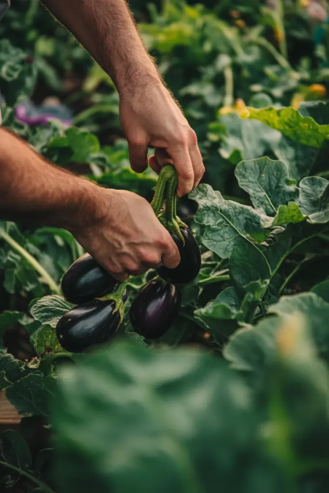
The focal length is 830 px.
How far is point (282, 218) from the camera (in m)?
1.050
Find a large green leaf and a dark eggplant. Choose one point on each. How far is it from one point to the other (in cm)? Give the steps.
Large green leaf: pixel (227, 221), depth ≈ 108.6 cm
Dark eggplant: pixel (87, 325), depth ≈ 101.7 cm
Gap across the image ≈ 21.8 cm
Depth gap = 108.6 − 101.7 = 6.9 cm
Straight-line distance = √(gap across the image² + depth gap²) = √(21.8² + 6.9²) = 22.9 cm
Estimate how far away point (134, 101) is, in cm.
107.5
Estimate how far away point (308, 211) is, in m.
1.081
